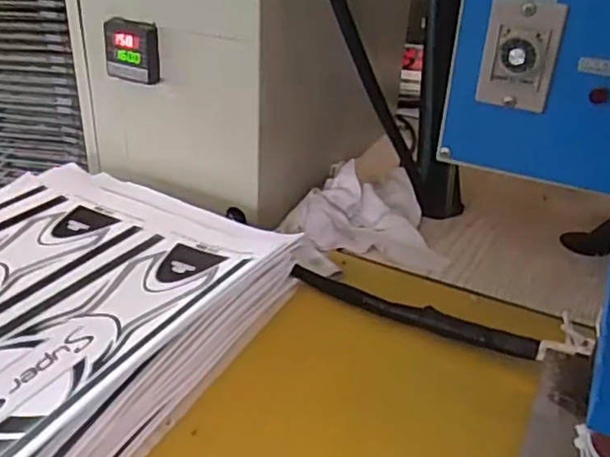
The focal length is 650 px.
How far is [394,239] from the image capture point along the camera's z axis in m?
0.64

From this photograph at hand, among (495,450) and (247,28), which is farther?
(247,28)

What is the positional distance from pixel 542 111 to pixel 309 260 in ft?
0.78

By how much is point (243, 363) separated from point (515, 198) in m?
0.40

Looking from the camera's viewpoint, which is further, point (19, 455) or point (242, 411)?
point (242, 411)

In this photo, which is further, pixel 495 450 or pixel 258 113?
pixel 258 113

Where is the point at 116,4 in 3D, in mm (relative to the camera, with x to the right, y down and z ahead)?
(-169, -201, 575)

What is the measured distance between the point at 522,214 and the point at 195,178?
0.35 metres

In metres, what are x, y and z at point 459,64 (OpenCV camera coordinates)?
(0.132, -0.140, 0.559)

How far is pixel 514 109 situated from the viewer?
552mm

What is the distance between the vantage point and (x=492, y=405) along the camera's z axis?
446 mm

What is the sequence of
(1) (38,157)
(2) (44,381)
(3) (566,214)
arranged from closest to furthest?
1. (2) (44,381)
2. (3) (566,214)
3. (1) (38,157)

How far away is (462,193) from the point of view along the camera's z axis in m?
0.74

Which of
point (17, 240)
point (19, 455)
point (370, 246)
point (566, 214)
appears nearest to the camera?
point (19, 455)

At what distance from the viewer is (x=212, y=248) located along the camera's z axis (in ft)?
1.68

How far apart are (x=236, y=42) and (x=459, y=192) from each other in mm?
313

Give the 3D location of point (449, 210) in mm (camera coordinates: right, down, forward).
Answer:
(155, -19, 699)

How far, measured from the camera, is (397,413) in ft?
1.48

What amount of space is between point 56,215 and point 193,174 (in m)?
0.13

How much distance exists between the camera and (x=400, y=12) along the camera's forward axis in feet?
2.79

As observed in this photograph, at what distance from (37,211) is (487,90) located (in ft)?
1.31

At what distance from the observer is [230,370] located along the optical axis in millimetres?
477

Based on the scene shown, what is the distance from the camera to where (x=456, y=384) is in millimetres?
465
